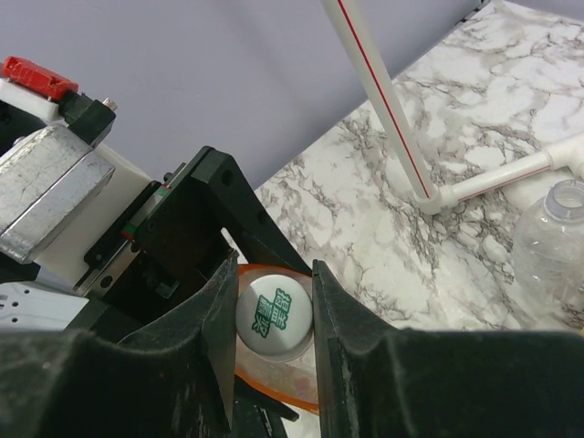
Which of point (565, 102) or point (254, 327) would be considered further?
point (565, 102)

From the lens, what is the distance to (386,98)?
33.8 centimetres

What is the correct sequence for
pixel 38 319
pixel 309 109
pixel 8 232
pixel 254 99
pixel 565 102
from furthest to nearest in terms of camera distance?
pixel 309 109
pixel 254 99
pixel 565 102
pixel 38 319
pixel 8 232

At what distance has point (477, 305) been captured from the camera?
1.435 ft

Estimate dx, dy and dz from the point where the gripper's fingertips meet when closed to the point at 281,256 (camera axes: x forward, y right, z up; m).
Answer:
(0.052, -0.002, 0.000)

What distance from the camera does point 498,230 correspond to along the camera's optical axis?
466 mm

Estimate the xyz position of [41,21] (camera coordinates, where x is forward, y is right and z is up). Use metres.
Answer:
(0.457, -0.327, 0.259)

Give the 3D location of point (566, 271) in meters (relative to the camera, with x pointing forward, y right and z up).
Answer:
(0.299, 0.230, -0.042)

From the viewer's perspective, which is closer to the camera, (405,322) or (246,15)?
(405,322)

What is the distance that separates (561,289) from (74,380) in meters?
0.42

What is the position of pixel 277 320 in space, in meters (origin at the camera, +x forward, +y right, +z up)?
(0.119, -0.006, -0.033)

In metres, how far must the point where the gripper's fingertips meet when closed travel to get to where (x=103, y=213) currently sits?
0.08

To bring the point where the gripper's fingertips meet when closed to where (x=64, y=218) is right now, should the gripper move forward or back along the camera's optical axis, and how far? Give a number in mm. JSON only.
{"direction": "back", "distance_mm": 36}

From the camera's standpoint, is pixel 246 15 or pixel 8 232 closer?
pixel 8 232

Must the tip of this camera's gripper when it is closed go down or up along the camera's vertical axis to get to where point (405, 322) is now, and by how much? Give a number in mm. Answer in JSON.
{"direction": "down", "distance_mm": 114}

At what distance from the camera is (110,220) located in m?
0.16

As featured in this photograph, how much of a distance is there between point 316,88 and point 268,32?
14.5 cm

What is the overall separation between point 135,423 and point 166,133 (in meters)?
0.63

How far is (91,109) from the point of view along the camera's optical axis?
0.13m

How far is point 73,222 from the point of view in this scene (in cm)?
14.7

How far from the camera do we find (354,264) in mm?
550

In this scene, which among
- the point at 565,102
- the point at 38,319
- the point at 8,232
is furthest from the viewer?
the point at 565,102

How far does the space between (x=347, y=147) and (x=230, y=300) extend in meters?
0.60

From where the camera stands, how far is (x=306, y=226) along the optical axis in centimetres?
63.2

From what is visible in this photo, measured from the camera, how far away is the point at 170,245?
18.0 cm

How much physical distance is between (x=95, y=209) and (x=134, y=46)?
18.32 inches

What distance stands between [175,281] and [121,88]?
46.8 cm
